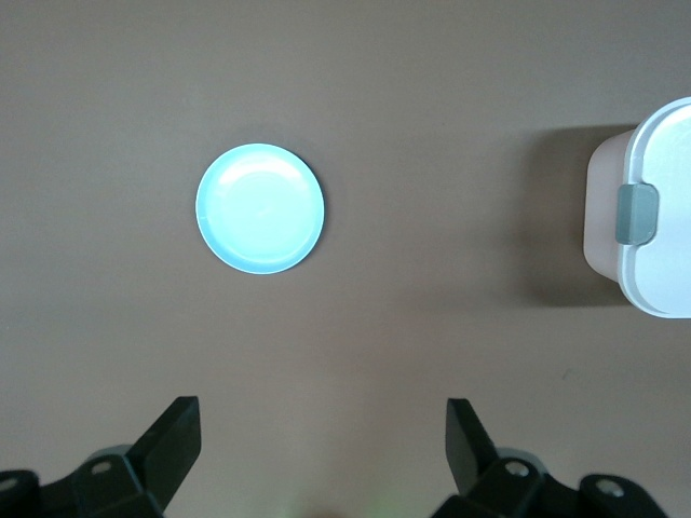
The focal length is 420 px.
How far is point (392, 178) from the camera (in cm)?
59.5
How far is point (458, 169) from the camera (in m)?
0.588
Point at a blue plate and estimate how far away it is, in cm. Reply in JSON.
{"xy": [260, 200], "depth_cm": 60.2}
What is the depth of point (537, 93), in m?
0.565
